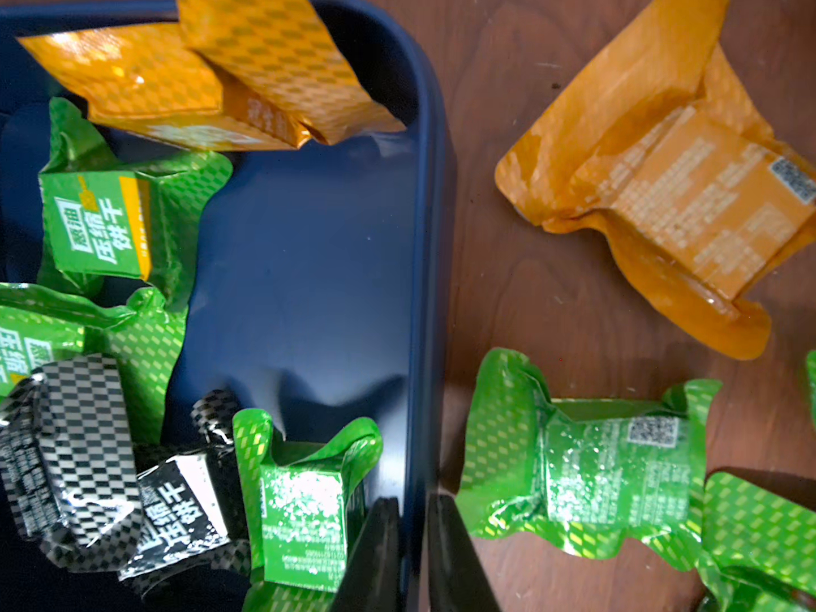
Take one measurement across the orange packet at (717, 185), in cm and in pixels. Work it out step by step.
Real span: about 7.1 cm
Opposite edges: (590, 62), (790, 255)
Span in the image = sqrt((790 - 590)^2 + (255 - 62)^2) = 278 px
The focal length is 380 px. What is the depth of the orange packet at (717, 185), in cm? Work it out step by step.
Depth = focal length * real span / span in the image = 380 * 7.1 / 278 = 9.7 cm
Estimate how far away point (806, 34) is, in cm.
10.8
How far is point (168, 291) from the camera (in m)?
0.133
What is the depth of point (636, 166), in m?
0.105
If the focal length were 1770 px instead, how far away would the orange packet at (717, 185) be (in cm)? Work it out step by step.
Depth = focal length * real span / span in the image = 1770 * 7.1 / 278 = 45.2 cm
